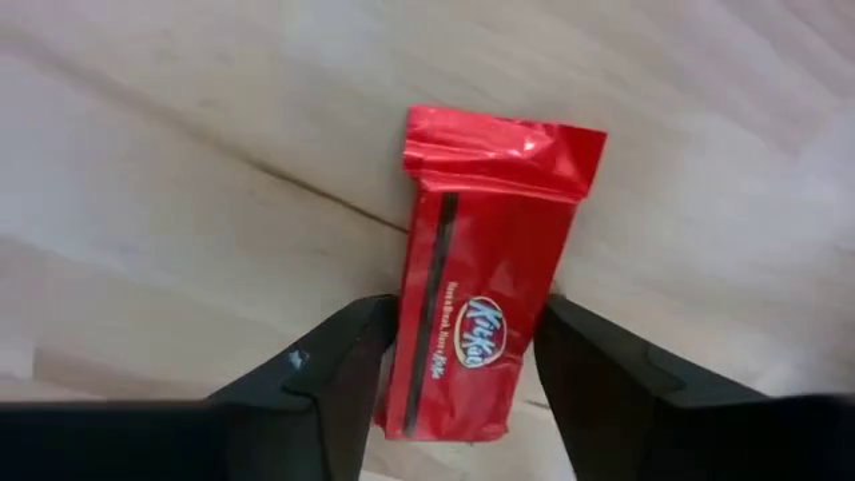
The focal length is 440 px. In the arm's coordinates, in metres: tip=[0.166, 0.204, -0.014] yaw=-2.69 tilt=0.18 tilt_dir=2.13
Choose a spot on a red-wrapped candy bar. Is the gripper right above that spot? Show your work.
Red-wrapped candy bar: at (488, 314)
Where the gripper would land: (467, 311)
Error right in the image: about 0.003 m
Error up in the image: about 0.010 m
Image right, in the arm's axes = (cos(yaw), sin(yaw)) = (cos(-2.69), sin(-2.69)) = (-0.900, -0.436)
Image up, in the arm's axes = (-sin(yaw), cos(yaw)) = (0.436, -0.900)
Move = error right * image right + error up * image up = 0.003 * (-0.900, -0.436) + 0.010 * (0.436, -0.900) = (0.002, -0.010) m
New position = tip + move = (0.166, 0.204) + (0.002, -0.010) = (0.168, 0.194) m
Distance to move = sqrt(0.002^2 + (-0.010)^2) = 0.010 m
Lined up (within 0.02 m)? 0.010 < 0.02, so yes
